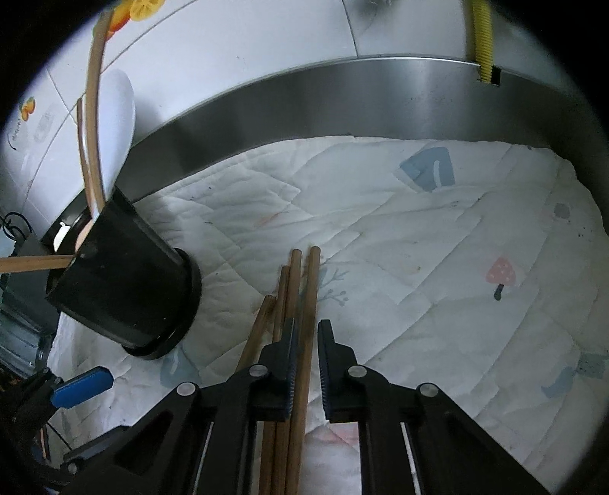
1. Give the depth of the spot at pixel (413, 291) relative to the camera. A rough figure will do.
approx. 5 inches
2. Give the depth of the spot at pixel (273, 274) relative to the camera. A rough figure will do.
approx. 7 inches
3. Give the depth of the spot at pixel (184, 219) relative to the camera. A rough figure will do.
approx. 10 inches
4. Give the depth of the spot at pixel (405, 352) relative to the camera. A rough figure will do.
approx. 5 inches
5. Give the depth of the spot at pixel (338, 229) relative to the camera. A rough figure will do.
approx. 7 inches
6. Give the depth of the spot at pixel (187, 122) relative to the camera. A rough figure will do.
approx. 7 inches
